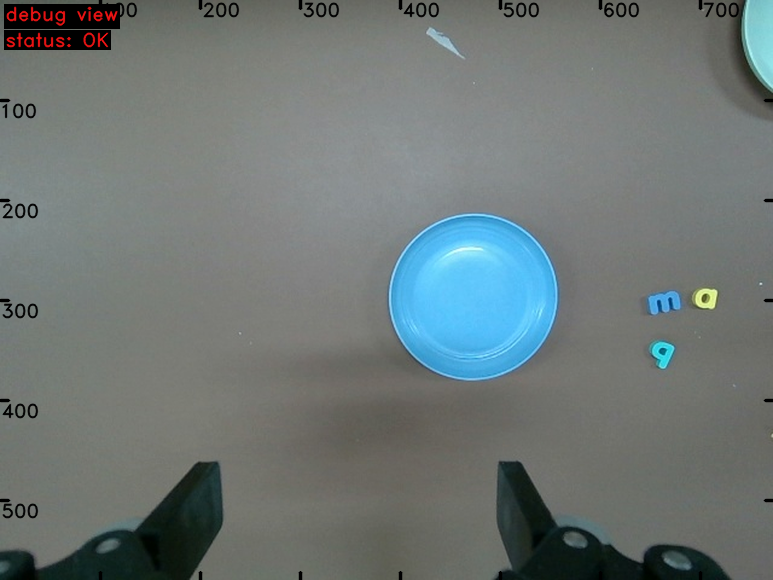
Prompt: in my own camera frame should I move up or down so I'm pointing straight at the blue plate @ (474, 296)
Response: up

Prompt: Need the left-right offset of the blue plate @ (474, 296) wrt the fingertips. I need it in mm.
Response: right: 111

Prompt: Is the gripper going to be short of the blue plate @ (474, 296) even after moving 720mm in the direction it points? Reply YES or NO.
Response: NO

